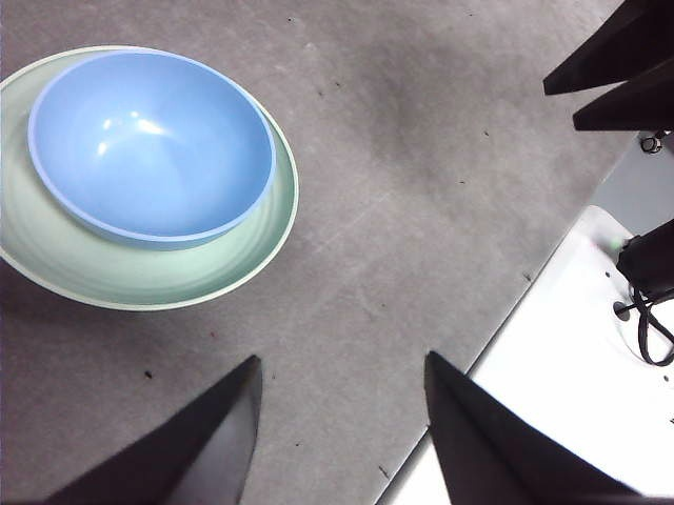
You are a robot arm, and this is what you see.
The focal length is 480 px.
Lining my fingers up with the green plate near <57, 253> takes a sideways move of 17.3 centimeters to the left.
Lining my fingers up with the blue bowl near <151, 146> takes a sideways move of 13.8 centimeters to the left.
In the gripper's frame, the blue bowl near <151, 146>'s up/down displacement from the approach line is 2.3 centimeters up.
The green plate near <57, 253> is at a depth of 28.7 centimeters.
